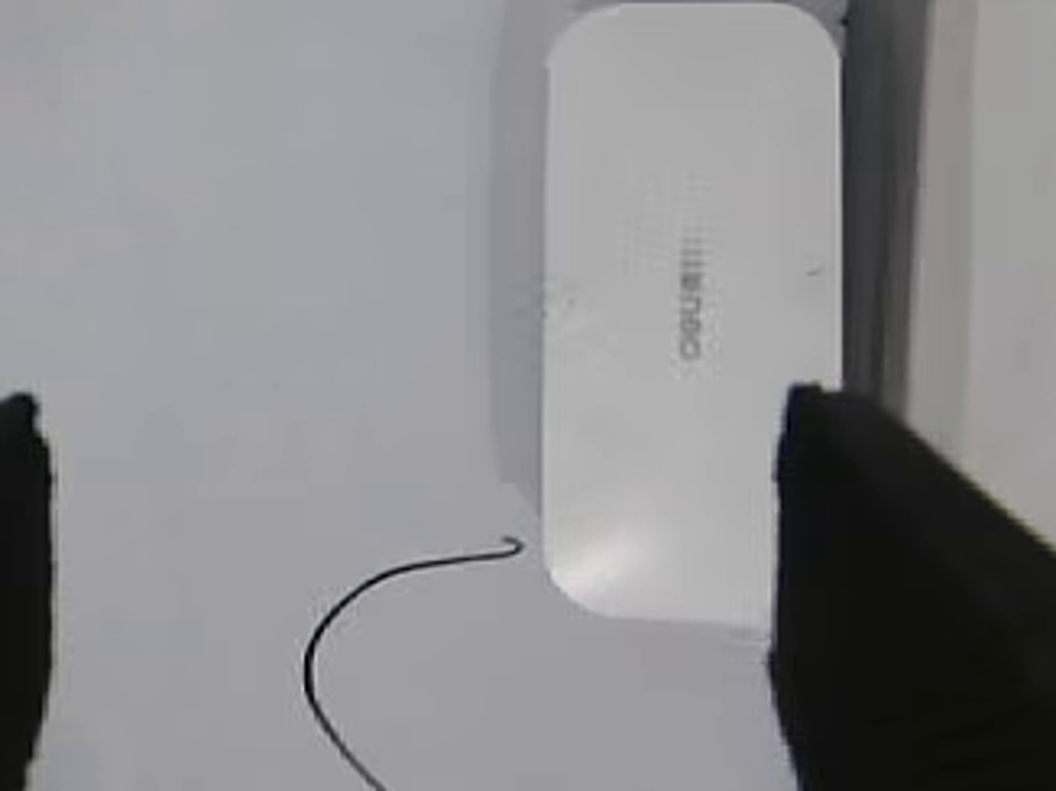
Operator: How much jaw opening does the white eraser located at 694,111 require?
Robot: 6.2 cm.
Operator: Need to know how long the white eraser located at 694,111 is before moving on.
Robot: 13.0 cm.
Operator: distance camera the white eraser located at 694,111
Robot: 34.0 cm.
